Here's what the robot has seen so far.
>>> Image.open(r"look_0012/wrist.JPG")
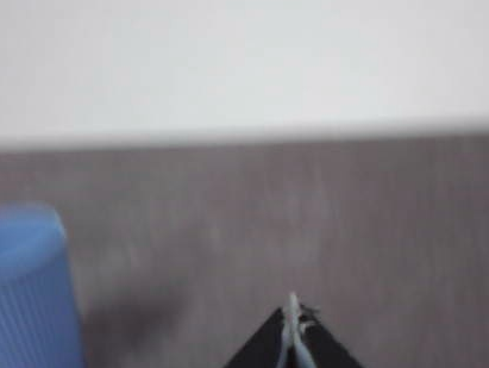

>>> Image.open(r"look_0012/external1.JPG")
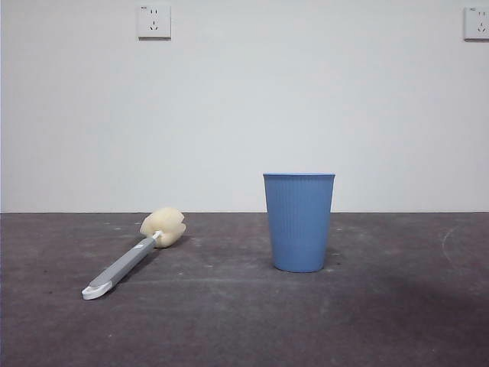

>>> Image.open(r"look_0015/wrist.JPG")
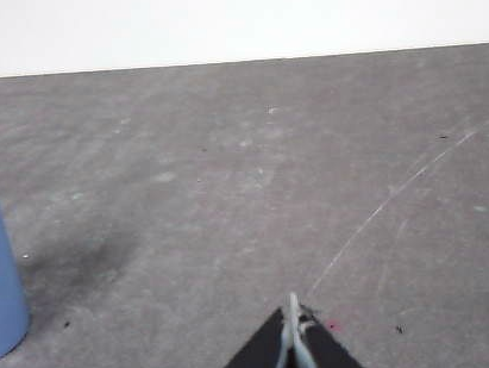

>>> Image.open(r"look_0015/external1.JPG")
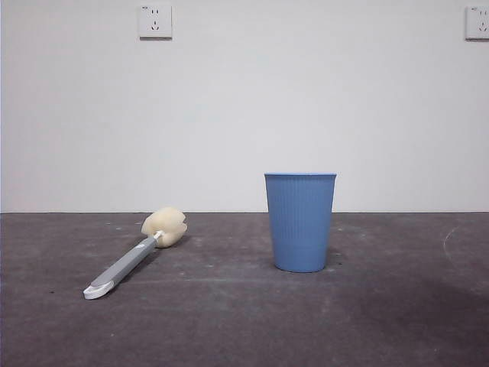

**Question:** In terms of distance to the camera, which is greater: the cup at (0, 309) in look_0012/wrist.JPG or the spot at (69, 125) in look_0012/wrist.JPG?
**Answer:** the spot at (69, 125) in look_0012/wrist.JPG

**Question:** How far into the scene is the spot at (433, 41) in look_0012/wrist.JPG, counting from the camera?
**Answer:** 68.1 centimetres

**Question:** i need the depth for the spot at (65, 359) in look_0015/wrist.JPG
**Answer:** 30.2 centimetres

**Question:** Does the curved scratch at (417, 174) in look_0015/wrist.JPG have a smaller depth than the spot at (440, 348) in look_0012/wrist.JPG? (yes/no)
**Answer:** no

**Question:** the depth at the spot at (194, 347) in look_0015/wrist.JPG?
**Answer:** 29.5 centimetres

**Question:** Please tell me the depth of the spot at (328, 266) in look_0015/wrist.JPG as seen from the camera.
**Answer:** 33.9 centimetres

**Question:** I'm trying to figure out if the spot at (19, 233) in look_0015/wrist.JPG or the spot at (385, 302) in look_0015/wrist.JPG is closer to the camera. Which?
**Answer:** the spot at (385, 302) in look_0015/wrist.JPG

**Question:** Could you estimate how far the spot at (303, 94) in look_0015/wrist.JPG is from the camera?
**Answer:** 61.7 centimetres

